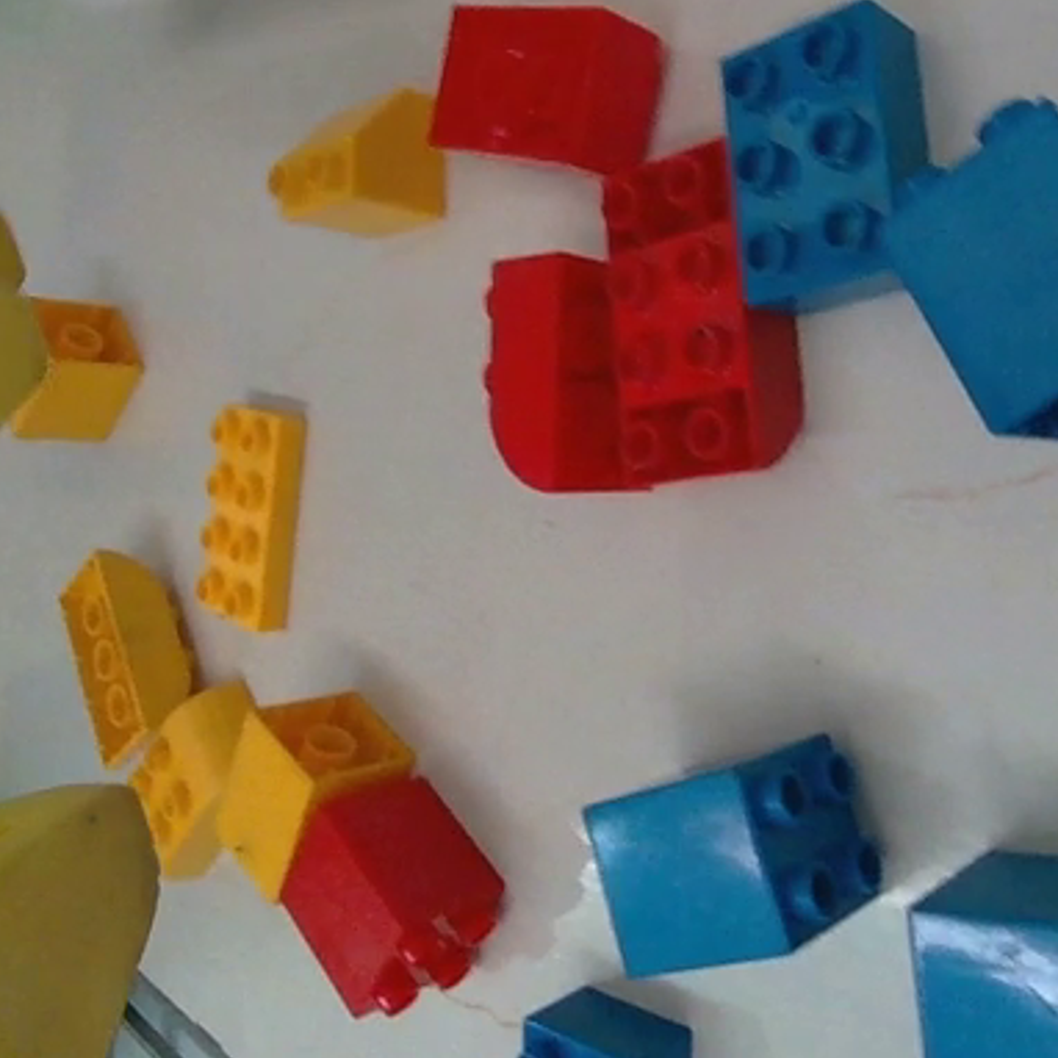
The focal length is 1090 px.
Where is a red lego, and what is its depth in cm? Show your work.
Location: (544, 81)
Opposite edges: (537, 158), (561, 7)
Size in pixels = √((561 - 537)² + (158 - 7)²) = 153 px
True size ≈ 3.1 cm
Depth = focal length · true size / size in pixels = 1090 · 3.1 / 153 = 22.1 cm
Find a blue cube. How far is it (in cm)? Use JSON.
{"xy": [1053, 289], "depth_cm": 15.2}
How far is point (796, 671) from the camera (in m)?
0.213
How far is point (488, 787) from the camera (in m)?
0.266
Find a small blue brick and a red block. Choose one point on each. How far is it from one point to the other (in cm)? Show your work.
Small blue brick: at (732, 862), depth ≈ 18.4 cm
Red block: at (394, 895), depth ≈ 24.4 cm
Difference in the image plane ≈ 7.9 cm
Depth difference = 24.4 - 18.4 = 6.0 cm
Total distance = √(difference in the image plane² + depth difference²) = √(7.9² + 6.0²) = 9.9 cm
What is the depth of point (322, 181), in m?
0.258
